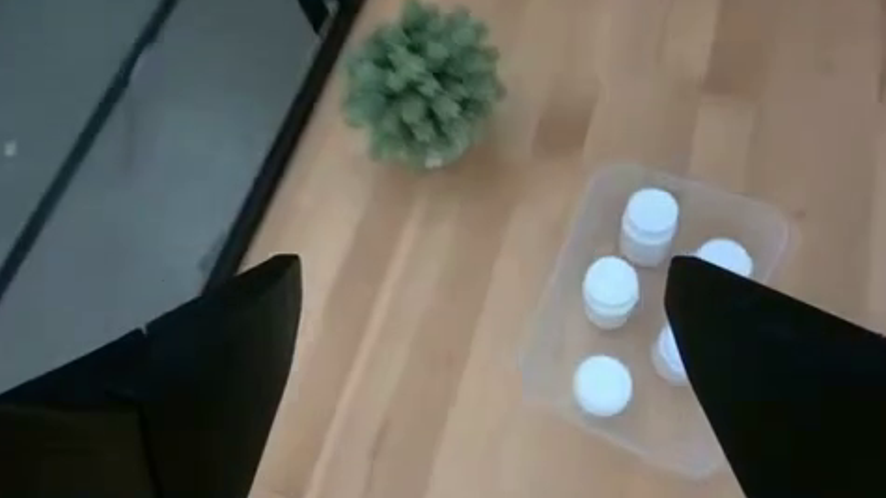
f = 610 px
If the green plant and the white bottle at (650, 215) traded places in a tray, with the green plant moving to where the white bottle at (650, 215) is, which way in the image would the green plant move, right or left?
Right.
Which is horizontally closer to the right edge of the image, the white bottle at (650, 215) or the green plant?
The white bottle.
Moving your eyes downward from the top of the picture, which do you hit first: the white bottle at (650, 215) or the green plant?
The green plant.
